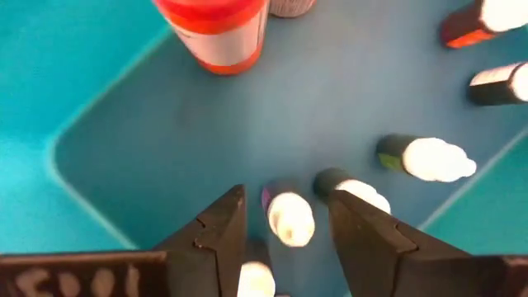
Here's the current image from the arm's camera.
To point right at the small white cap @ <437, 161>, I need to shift 5.6 cm right and 1.7 cm up.
